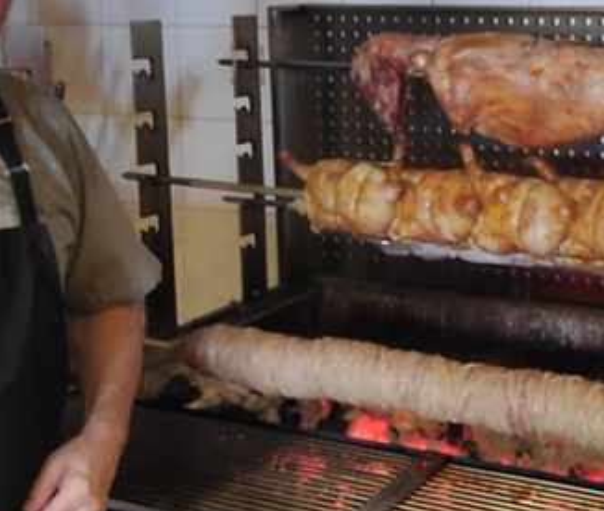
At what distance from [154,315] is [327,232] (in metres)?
0.38

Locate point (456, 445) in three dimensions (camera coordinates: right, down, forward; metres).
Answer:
(0.26, 0.32, 2.05)

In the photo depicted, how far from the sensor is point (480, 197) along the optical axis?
1.96 metres

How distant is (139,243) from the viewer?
1.75 metres

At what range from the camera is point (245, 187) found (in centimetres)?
216

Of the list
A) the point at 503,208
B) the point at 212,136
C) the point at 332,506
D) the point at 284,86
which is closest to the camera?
the point at 332,506

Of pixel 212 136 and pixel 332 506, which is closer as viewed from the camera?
pixel 332 506

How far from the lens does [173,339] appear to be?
2.16 metres

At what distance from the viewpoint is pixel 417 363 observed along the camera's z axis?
6.29 ft

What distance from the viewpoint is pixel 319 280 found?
2511 mm

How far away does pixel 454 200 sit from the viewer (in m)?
1.98

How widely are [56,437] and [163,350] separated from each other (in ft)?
1.91

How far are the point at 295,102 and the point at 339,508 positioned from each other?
1.09m

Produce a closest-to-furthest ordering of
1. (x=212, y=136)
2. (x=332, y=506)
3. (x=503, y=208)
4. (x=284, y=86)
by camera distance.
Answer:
(x=332, y=506), (x=503, y=208), (x=284, y=86), (x=212, y=136)

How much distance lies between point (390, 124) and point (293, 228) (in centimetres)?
43

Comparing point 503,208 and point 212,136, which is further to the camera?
point 212,136

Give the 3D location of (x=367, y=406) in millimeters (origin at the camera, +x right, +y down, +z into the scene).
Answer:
(104, 240, 1969)

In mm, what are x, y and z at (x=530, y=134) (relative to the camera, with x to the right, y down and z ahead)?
(374, -199, 2022)

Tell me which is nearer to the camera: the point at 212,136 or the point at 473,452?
the point at 473,452

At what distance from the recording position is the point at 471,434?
208 centimetres

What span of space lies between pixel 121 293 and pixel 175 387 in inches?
17.1

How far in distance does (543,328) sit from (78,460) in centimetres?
102

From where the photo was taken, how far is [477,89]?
2.04 m
